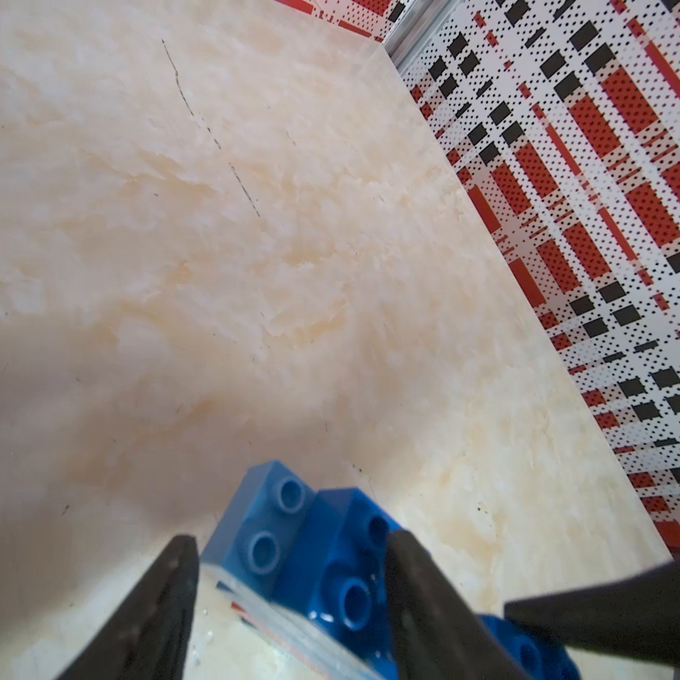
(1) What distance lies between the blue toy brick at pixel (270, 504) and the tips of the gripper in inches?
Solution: 0.7 inches
